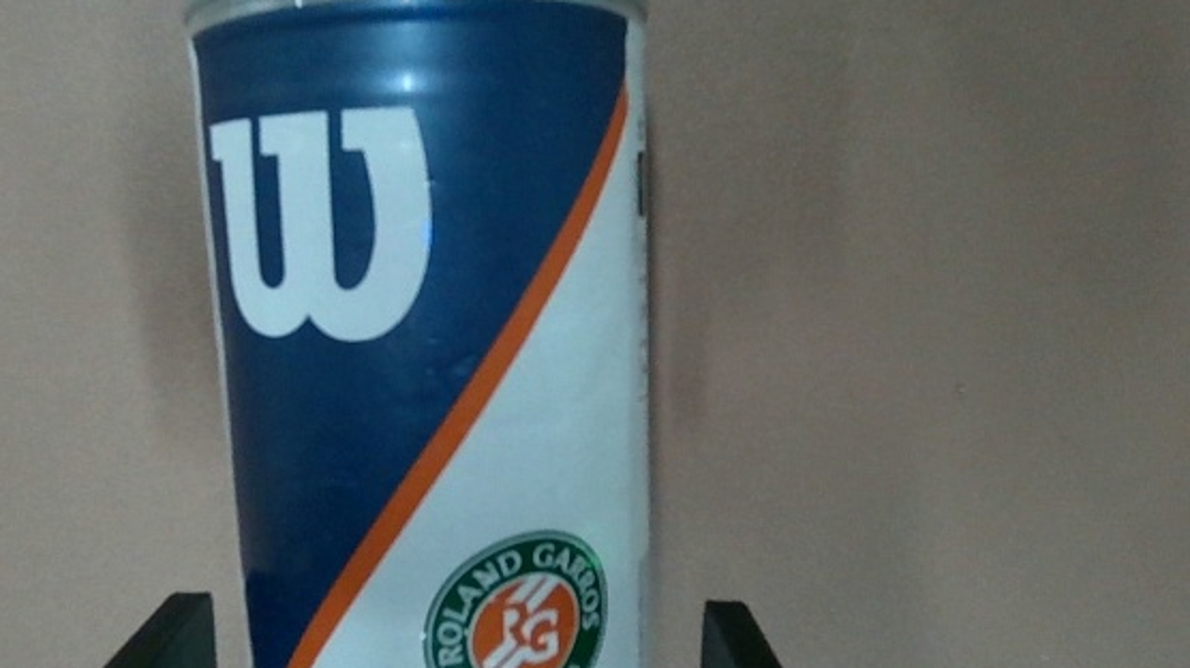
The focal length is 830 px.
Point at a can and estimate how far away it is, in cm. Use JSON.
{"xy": [431, 343], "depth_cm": 11.0}
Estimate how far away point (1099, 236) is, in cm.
18.6
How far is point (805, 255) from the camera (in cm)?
18.5
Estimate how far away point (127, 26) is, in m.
0.17
